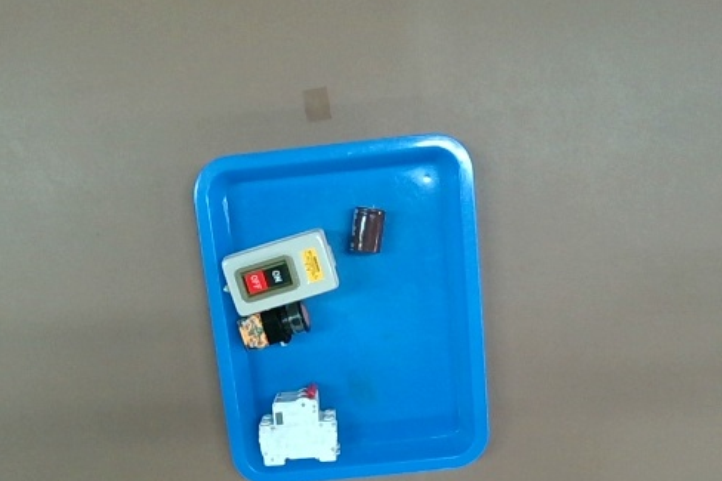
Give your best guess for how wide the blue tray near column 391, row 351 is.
26.2 cm.
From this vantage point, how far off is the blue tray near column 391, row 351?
59.6 cm.
